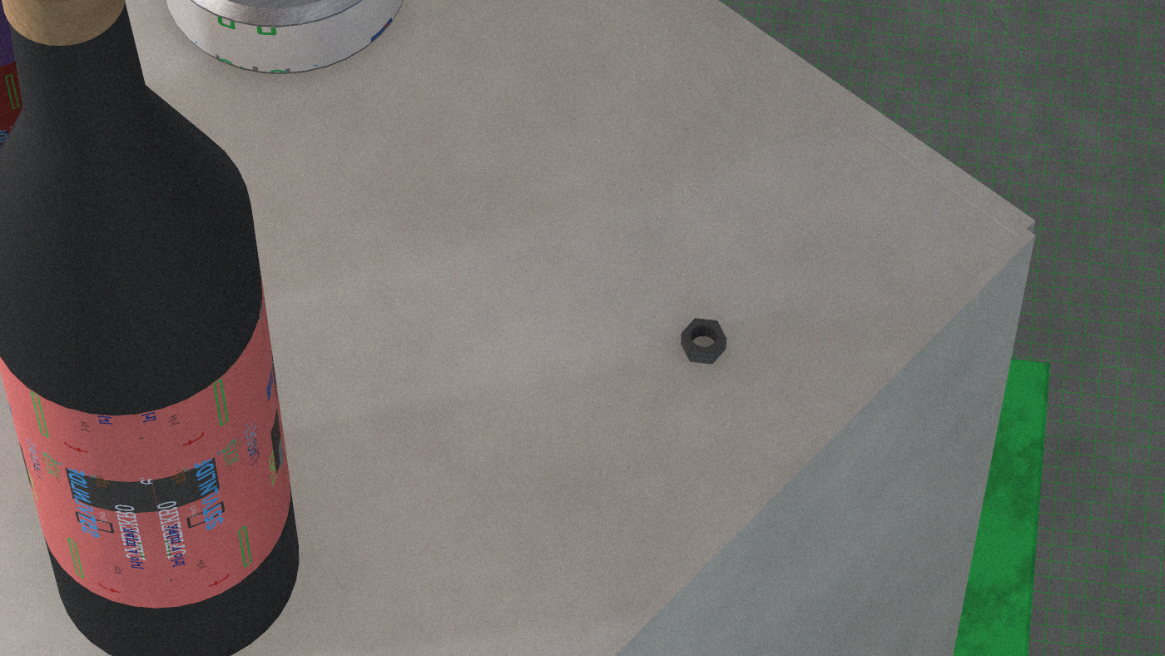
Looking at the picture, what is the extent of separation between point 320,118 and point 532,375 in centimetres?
12.6

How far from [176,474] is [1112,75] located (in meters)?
1.94

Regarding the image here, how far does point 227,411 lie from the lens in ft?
3.15

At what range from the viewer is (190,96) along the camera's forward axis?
1.18 meters

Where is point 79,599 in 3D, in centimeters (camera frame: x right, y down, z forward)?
(-15.2, 8.2, 104.7)

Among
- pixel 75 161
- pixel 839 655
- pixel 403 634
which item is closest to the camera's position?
pixel 75 161

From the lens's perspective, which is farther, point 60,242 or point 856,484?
point 856,484

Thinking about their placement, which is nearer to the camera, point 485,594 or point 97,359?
point 97,359

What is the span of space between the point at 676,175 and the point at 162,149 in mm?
309

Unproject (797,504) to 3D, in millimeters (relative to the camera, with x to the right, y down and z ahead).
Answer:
(70, 57, 1122)

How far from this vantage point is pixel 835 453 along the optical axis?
112.1 centimetres

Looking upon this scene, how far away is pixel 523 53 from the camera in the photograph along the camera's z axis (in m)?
1.19

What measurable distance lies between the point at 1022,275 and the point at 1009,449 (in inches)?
23.86

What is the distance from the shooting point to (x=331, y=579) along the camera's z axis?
42.59 inches

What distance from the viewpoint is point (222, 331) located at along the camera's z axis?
931 mm

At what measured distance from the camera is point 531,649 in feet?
3.51

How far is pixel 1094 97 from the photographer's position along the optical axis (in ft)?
9.19
